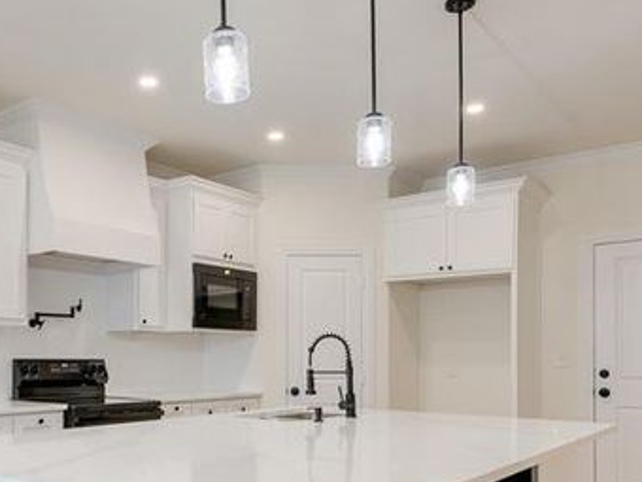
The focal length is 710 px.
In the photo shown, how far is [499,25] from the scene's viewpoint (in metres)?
3.60

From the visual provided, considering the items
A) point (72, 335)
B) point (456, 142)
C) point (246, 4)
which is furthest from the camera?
point (456, 142)

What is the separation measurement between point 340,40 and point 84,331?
7.92 feet

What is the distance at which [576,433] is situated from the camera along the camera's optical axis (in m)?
2.45

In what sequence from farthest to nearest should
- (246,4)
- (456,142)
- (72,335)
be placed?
(456,142) → (72,335) → (246,4)

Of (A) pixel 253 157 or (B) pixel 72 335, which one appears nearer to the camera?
(B) pixel 72 335

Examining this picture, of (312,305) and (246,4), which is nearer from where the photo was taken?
(246,4)

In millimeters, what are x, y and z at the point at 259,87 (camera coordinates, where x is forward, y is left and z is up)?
(4127, 384, 830)

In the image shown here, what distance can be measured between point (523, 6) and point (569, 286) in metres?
2.78

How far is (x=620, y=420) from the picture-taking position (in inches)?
211

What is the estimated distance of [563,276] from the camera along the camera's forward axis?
5.70 metres

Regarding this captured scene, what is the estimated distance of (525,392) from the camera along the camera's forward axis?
5.40 m

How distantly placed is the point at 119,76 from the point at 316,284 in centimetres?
234

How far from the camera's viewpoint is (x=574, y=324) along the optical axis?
5.58 m

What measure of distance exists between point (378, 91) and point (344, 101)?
0.21 meters

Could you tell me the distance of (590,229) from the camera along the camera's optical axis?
5652 mm

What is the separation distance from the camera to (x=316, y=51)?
3.72 m

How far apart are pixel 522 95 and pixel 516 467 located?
308 cm

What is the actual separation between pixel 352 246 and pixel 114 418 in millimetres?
2480

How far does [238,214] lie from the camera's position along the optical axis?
5.29 meters

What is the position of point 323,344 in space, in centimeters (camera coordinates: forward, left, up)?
(537, 1, -81)

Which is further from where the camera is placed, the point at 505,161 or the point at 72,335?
the point at 505,161

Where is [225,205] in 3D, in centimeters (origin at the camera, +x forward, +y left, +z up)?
(518, 73, 24)
